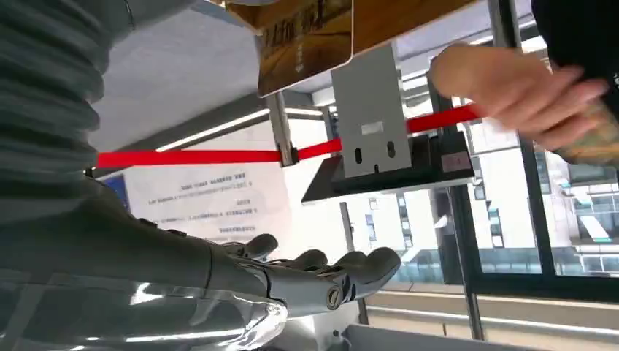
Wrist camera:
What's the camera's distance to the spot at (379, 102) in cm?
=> About 94.5cm
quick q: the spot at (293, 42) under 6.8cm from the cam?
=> Nope
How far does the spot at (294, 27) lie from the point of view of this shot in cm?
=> About 15.1cm
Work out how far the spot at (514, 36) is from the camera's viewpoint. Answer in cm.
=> About 85.0cm
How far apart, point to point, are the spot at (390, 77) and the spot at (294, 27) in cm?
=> About 84.9cm
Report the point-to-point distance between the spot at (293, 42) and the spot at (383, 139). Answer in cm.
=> About 81.8cm
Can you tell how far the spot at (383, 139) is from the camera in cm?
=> About 93.5cm
